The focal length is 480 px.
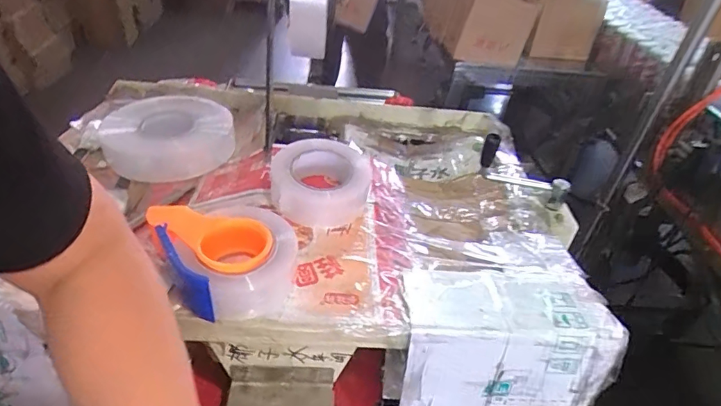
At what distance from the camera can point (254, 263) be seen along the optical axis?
487 mm

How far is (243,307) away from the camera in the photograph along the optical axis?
48.4 cm

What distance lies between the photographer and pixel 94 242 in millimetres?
349

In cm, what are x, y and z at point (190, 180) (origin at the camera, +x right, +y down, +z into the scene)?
(-23.9, -3.2, 67.8)

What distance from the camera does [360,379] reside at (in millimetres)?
662

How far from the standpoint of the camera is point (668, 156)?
102.1 centimetres

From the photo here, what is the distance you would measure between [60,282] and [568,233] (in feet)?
2.06

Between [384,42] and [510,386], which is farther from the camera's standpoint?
[384,42]

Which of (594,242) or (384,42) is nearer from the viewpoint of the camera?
(594,242)

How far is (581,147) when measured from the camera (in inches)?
52.13

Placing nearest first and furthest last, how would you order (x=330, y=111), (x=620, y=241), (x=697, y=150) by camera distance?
(x=330, y=111) → (x=697, y=150) → (x=620, y=241)

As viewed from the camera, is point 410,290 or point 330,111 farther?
point 330,111

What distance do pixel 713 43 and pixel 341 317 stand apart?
2.971ft

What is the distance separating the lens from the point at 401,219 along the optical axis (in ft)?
2.10

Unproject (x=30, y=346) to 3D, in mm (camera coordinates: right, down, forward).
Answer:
(-325, 141, 476)

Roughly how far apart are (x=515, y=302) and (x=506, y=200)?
221 mm

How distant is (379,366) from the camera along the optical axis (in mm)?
647

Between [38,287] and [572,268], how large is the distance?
0.55 meters

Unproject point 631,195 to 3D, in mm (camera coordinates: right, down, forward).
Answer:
(662, -19, 1177)

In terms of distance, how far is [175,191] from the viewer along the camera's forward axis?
26.53 inches

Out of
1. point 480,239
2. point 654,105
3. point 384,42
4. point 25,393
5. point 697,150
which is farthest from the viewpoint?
point 384,42

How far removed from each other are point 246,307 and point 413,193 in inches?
14.19

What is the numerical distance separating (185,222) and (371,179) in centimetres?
24.9
